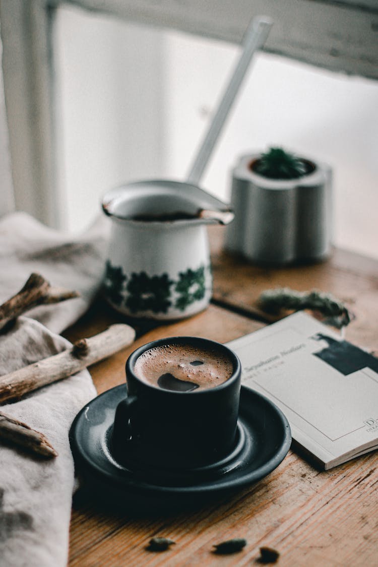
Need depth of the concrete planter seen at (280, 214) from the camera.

710 mm

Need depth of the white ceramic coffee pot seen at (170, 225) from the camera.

588 mm

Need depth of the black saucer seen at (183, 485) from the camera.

449 mm

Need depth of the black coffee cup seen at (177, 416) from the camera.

440 mm

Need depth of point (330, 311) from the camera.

622 mm

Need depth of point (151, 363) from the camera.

473 mm

